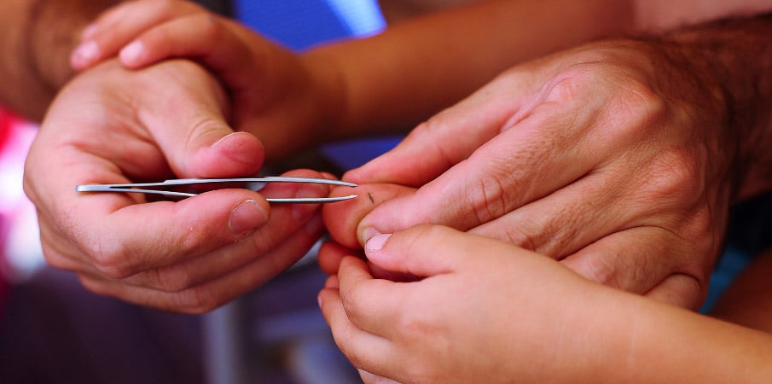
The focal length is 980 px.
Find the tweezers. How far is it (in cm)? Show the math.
Pixel: (213, 181)
Edge pixels: (75, 189), (354, 186)
Span in pixels = sqrt((354 - 75)^2 + (189 - 186)^2) = 279 px
Actual span: about 9.3 cm
Distance from the camera = focal length * actual span / span in pixels = 980 * 9.3 / 279 = 32.7 cm
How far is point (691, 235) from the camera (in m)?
0.312
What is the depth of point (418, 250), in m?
0.282
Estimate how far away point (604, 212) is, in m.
0.303
